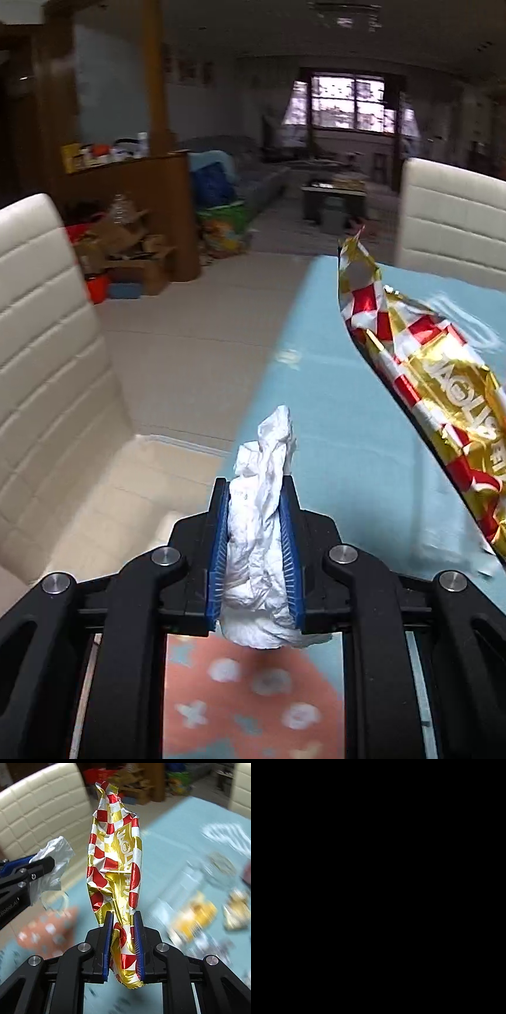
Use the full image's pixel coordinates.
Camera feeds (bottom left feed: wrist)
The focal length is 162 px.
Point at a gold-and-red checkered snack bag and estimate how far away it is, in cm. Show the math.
Pixel: (116, 860)
Edge pixels: (86, 885), (140, 885)
Apparent span = 140 − 86 = 54 px
Physical span ≈ 4.4 cm
Depth = focal length × physical span / apparent span = 162 × 4.4 / 54 = 13.2 cm
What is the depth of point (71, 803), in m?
0.547
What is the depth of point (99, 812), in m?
0.154
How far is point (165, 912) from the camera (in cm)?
24.9
